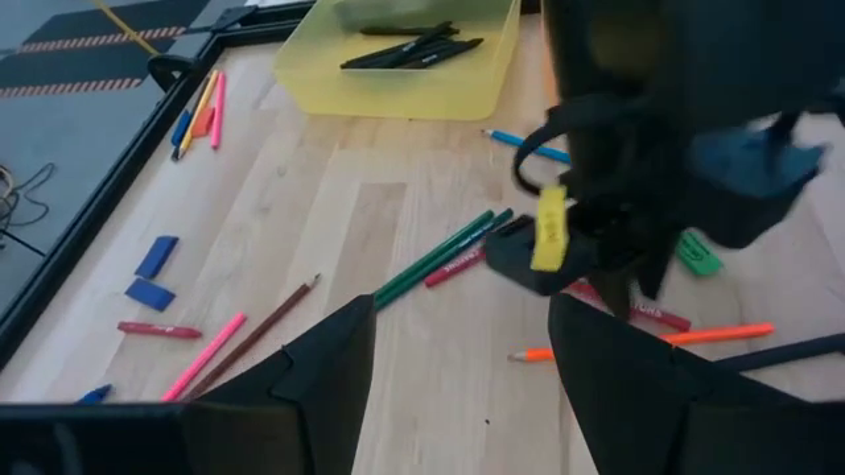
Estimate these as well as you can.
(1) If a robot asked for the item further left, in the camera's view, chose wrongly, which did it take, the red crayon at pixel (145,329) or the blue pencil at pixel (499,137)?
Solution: the blue pencil
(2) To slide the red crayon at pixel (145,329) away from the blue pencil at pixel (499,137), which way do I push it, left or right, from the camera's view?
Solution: left
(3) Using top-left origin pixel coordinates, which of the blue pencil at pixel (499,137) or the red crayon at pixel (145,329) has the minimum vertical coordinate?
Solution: the blue pencil
